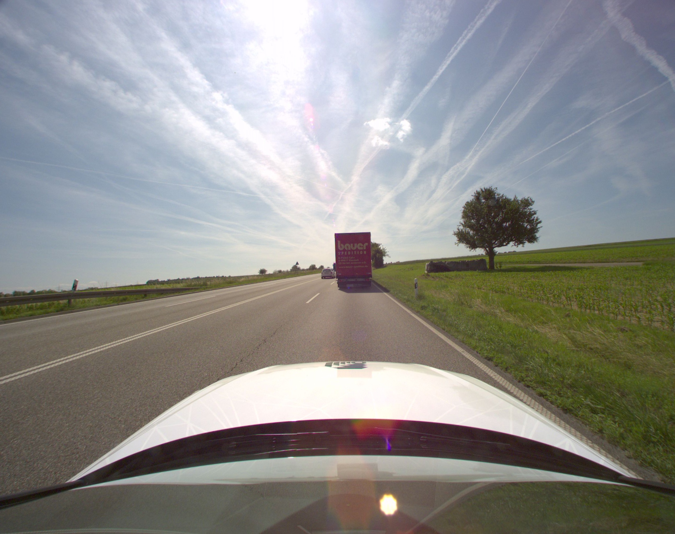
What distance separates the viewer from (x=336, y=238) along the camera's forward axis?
17699mm

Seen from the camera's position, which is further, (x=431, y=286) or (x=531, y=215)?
(x=531, y=215)

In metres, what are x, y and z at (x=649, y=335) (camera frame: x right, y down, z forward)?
(6.62, 1.48, 5.44)

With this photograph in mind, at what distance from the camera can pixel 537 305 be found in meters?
9.07

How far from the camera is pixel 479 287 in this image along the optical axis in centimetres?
1637

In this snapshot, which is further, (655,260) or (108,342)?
(655,260)

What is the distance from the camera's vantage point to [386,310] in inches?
346

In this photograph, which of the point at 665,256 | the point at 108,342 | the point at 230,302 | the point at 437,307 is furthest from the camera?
the point at 665,256

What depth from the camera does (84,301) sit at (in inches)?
522

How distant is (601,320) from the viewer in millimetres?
7223

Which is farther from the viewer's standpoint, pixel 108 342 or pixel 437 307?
pixel 437 307

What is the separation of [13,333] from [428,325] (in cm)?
1123

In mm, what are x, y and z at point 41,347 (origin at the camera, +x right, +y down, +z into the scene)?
(-6370, 1717, 5352)

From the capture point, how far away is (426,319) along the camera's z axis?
726 cm

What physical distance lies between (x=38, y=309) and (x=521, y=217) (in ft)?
144

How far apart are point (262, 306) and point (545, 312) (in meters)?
10.0

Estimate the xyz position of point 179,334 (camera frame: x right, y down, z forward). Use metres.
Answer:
(-3.93, 1.64, 6.08)

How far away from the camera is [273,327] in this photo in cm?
655

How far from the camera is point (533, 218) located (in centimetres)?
3360

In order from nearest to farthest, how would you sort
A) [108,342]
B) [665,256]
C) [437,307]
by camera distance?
[108,342] < [437,307] < [665,256]

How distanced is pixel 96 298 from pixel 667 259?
50813 mm

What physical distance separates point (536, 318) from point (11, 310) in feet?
65.7

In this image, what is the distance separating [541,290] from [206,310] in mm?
15870
